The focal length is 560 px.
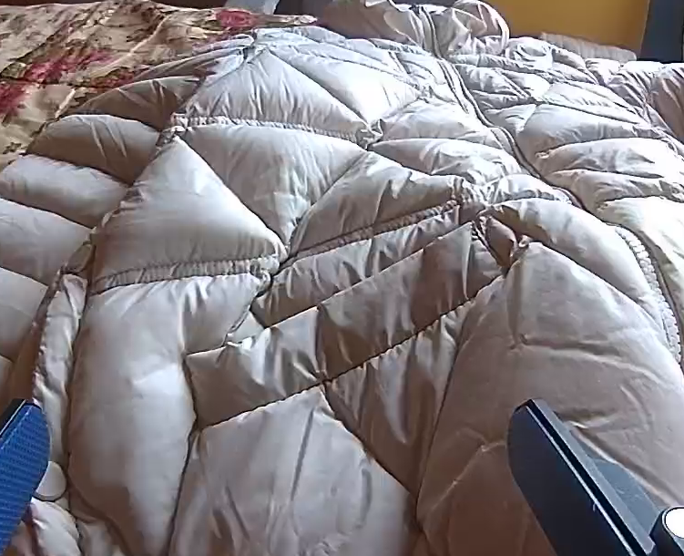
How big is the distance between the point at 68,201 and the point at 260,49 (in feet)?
0.477

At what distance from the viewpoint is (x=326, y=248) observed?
0.230m

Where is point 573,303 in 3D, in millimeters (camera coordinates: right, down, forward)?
(73, 8, 166)

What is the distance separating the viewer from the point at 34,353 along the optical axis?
0.192 m

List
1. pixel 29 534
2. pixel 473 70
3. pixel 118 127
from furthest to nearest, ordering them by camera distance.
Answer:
pixel 473 70 → pixel 118 127 → pixel 29 534

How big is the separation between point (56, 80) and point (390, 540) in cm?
51.1

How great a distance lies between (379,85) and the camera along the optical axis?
1.053 feet

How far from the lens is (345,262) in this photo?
22.0cm

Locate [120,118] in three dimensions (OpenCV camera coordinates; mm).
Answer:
(-137, -99, 323)

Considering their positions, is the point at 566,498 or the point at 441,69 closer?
the point at 566,498

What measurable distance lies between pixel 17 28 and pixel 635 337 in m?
0.720

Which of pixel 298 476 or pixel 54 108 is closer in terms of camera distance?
pixel 298 476

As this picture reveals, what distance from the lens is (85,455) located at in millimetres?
173

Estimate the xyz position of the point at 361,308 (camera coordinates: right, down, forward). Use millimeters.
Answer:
(7, 11, 206)

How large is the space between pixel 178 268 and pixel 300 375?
2.55 inches

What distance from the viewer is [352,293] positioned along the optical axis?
210 millimetres

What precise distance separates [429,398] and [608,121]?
224mm

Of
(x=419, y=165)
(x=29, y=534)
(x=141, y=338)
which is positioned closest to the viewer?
(x=29, y=534)

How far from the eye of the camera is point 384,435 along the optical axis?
7.07 inches

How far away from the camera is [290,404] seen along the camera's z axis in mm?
188

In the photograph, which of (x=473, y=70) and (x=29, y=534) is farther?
(x=473, y=70)

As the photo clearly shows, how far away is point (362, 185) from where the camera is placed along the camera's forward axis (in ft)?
0.797

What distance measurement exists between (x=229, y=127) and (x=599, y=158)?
0.188 metres
